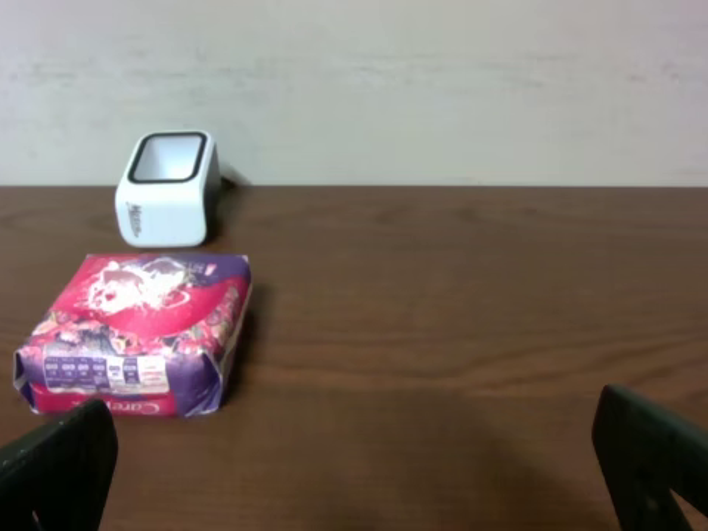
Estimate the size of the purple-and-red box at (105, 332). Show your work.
Physical size ≈ 12.2 cm
Edge pixels: (33, 330), (237, 336)
Size in pixels = sqrt((237 - 33)^2 + (336 - 330)^2) = 204 px
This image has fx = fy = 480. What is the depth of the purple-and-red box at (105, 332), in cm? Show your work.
Depth = focal length * physical size / size in pixels = 480 * 12.2 / 204 = 28.7 cm
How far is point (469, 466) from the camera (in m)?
0.264
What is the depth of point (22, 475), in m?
0.069
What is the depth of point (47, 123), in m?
0.593
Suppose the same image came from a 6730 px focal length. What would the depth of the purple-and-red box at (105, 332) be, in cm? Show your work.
Depth = focal length * physical size / size in pixels = 6730 * 12.2 / 204 = 402.5 cm
